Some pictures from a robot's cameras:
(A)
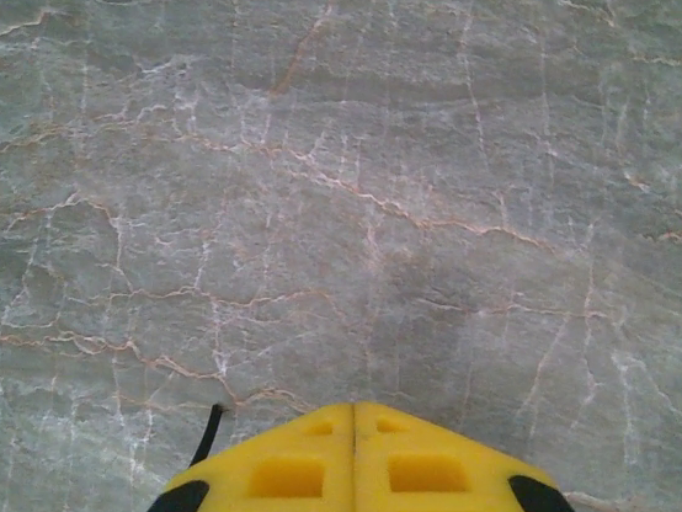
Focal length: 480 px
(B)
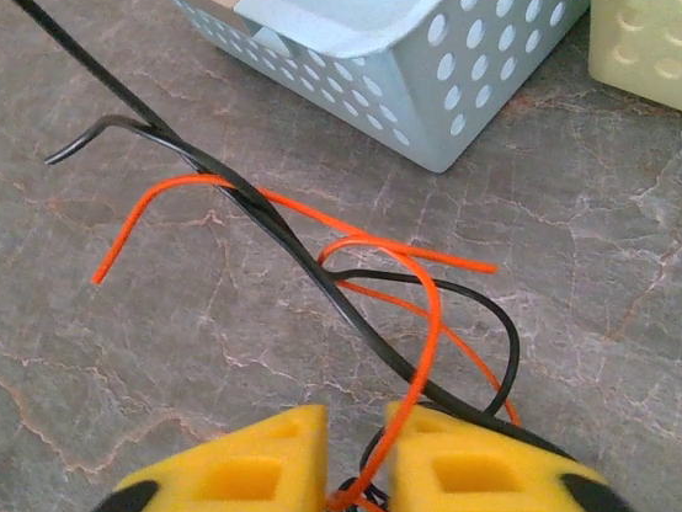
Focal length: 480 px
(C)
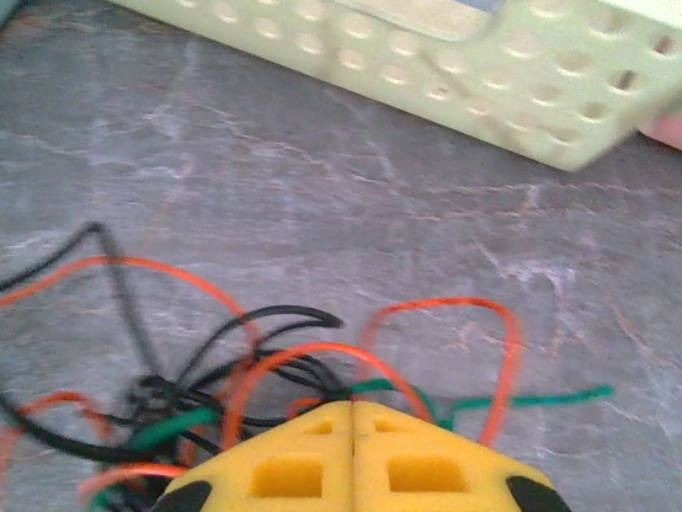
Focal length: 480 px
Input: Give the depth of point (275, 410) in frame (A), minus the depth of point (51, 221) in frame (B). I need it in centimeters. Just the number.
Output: -16.8
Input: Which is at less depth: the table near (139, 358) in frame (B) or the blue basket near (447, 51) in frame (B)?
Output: blue basket
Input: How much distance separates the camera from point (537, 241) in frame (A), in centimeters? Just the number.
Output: 11.4
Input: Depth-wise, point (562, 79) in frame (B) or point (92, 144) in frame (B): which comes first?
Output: point (562, 79) in frame (B)
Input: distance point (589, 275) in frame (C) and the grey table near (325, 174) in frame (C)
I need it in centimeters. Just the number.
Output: 9.8
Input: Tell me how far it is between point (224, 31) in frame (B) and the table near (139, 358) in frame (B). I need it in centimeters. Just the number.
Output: 16.2
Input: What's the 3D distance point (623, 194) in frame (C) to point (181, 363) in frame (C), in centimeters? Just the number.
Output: 16.4
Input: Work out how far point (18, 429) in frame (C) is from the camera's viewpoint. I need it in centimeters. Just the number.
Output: 14.0
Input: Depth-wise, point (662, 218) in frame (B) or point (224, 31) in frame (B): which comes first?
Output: point (662, 218) in frame (B)
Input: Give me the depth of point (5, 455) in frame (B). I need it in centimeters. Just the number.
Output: 22.9
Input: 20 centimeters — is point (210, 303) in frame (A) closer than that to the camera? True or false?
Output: true
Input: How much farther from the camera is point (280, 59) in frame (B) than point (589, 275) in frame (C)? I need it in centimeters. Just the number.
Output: 4.4
